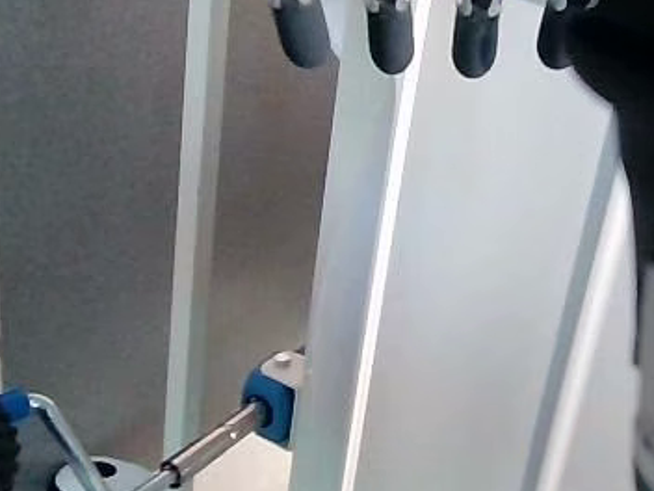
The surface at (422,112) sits 12.0 inches from the camera.
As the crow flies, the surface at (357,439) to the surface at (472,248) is 6.2 inches.
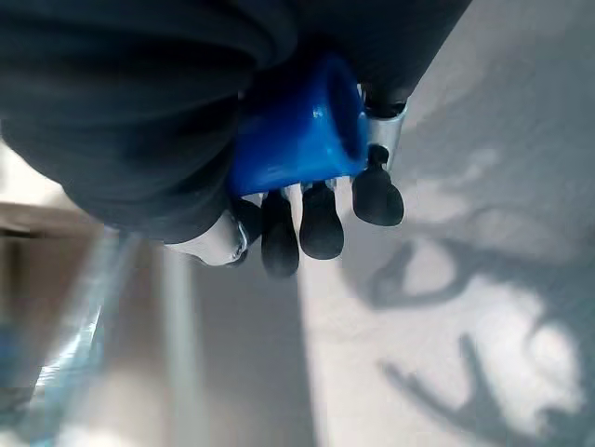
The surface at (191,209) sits 2.8 inches from the camera.
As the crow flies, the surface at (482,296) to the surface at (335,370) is 8.0 inches.
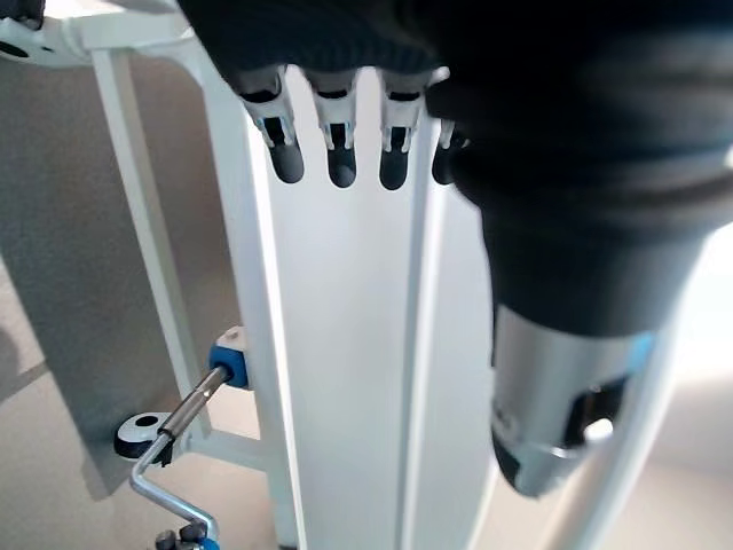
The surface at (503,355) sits 2.5 inches from the camera.
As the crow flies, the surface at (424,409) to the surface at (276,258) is 6.8 inches.
